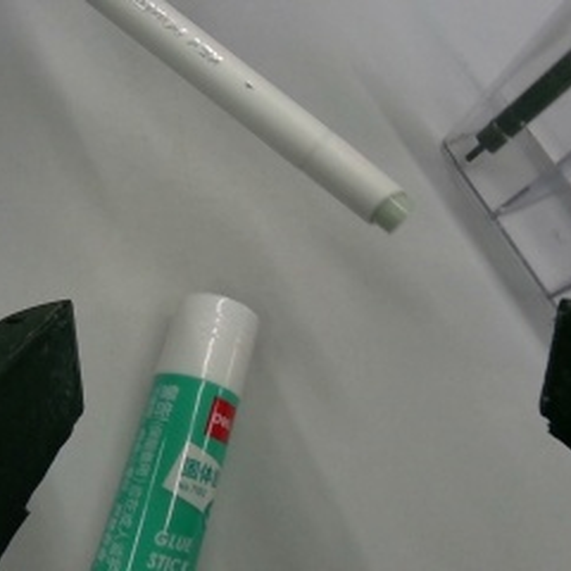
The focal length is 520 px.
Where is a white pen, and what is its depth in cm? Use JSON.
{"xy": [205, 65], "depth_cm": 13.3}
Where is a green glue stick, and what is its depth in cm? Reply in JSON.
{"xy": [153, 534], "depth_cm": 11.9}
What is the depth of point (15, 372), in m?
0.070
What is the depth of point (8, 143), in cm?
17.7
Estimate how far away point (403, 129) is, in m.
0.234
